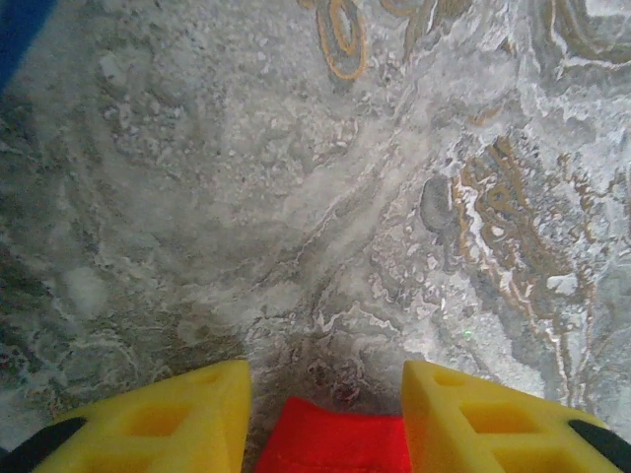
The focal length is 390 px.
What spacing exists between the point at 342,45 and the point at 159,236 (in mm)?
55

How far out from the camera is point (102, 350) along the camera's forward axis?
7.9 cm

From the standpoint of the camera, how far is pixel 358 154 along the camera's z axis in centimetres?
9.0

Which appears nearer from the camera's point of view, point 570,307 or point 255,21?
point 255,21

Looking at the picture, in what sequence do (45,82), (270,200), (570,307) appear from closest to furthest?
(45,82) → (270,200) → (570,307)

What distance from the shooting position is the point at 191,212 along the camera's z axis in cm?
7.9

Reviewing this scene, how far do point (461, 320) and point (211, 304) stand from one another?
76mm

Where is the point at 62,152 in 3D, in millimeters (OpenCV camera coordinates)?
(-46, -15, 68)

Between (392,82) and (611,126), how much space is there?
0.084 m

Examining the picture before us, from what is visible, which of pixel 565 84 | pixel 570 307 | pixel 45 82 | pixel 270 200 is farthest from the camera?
pixel 570 307

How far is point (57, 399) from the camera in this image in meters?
0.078

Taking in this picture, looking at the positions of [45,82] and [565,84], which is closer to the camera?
[45,82]

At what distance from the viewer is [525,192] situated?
0.115 metres

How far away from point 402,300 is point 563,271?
66mm

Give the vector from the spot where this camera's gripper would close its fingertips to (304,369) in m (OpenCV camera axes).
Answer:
(-0.005, -0.001, 0.007)

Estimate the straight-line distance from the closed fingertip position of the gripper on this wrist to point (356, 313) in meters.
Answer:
0.019

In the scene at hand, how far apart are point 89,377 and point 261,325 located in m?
0.037

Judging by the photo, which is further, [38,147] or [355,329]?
[355,329]

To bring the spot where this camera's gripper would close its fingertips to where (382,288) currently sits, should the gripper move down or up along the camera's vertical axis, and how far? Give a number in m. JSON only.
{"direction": "up", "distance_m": 0.021}

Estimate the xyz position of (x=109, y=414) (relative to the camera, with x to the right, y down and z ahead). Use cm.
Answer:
(-3.6, 3.0, 6.6)

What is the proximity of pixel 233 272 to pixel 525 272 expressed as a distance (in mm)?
94

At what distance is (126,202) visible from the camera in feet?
0.242

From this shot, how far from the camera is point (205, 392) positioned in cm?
7.4

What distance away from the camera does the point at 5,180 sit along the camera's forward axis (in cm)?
6.5

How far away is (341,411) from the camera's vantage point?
0.108 meters

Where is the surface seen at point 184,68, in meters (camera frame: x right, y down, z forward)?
(-0.025, -0.032, 0.072)

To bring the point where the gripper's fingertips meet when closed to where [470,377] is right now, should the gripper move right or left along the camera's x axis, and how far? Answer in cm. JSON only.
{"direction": "right", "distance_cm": 3.0}
